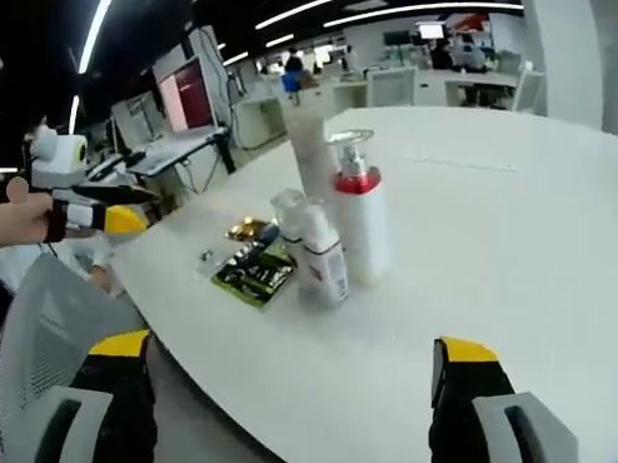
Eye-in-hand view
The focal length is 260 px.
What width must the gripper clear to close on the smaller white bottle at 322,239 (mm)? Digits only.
33
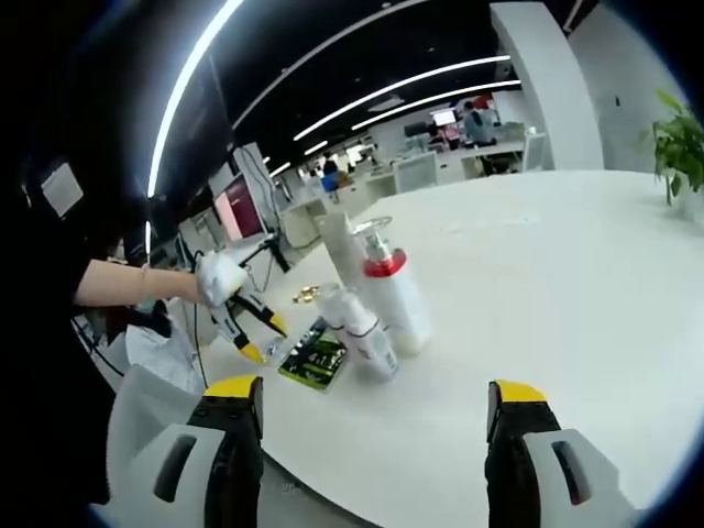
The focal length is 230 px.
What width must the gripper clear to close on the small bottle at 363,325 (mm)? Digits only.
33
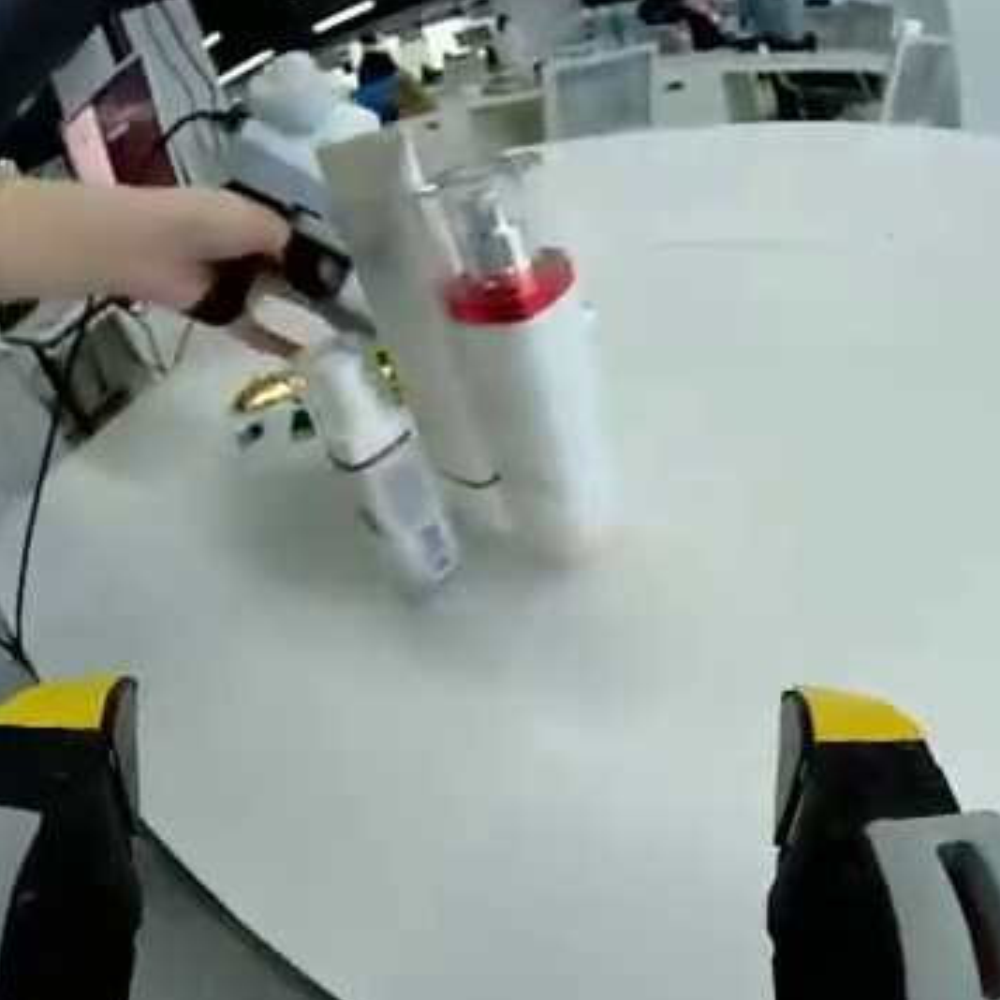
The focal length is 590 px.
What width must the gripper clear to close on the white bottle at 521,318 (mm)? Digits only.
51
